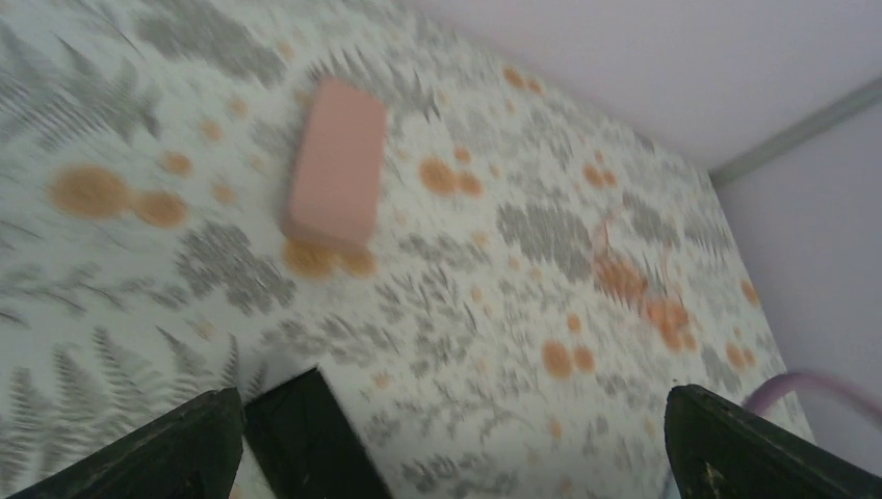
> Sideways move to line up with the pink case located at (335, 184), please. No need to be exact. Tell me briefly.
Should be 4 inches to the left.
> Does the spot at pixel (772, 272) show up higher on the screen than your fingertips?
Yes.
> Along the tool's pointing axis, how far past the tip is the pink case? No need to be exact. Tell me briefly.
11 inches ahead.
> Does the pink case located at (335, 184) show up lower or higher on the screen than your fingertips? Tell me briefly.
The pink case located at (335, 184) is higher in the image.
